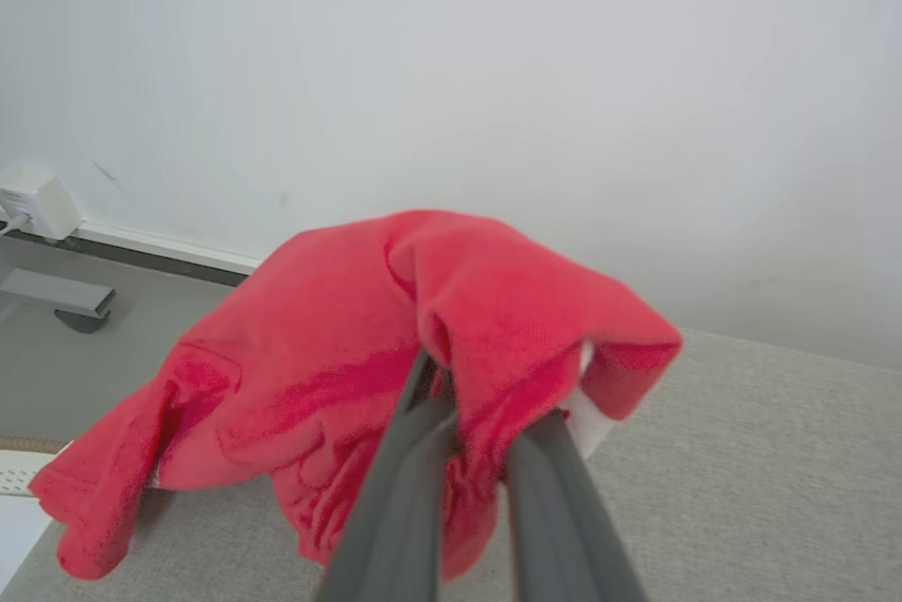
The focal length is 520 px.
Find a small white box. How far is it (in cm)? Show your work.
Location: (35, 201)
Opposite edges: (11, 167), (61, 238)
Size in the image = sqrt((61 - 11)**2 + (238 - 167)**2) = 87 px
Real size ~ 11.9 cm
Depth = focal length * real size / size in the image = 520 * 11.9 / 87 = 71.1 cm
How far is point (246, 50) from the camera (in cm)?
49.3
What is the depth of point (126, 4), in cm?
49.2
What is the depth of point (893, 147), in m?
0.394
